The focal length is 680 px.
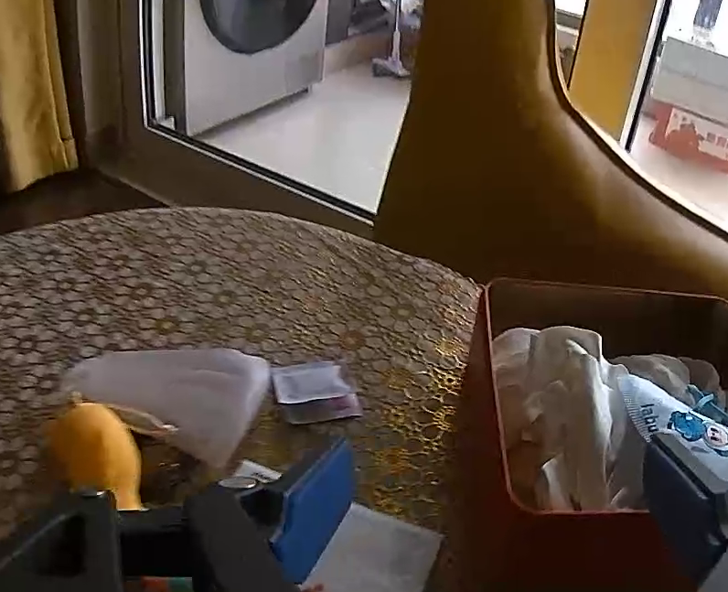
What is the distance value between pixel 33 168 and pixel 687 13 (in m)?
2.071

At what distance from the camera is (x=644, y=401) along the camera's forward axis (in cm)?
32.8

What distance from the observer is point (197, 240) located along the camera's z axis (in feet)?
1.774

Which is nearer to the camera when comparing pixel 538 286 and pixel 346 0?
pixel 538 286

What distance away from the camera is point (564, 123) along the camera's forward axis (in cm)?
70.2

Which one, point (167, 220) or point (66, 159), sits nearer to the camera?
point (167, 220)

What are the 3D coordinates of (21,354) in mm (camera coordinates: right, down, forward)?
(-238, 40, 428)

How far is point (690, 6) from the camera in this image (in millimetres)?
1999

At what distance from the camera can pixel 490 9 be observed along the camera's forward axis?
66.7 cm

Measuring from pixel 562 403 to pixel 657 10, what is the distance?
2.198 ft

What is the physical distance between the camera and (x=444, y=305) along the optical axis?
0.492 meters

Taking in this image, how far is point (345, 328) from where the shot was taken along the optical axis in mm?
470

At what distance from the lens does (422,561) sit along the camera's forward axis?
30.3 centimetres

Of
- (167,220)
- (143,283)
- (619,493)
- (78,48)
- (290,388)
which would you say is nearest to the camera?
(619,493)

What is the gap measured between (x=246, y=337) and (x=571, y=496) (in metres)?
0.242

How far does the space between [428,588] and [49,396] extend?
25.9 cm

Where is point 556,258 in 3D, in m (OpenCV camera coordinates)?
(0.204, -0.040, 0.709)

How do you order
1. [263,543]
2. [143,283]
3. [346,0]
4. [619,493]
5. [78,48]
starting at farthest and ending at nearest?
[346,0], [78,48], [143,283], [619,493], [263,543]

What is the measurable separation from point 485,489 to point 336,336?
16.7cm

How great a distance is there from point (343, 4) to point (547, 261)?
1729mm

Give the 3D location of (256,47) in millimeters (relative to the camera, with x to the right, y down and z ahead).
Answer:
(-319, -683, 1810)

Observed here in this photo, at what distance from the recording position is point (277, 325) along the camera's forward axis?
467mm

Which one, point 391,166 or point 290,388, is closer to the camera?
point 290,388
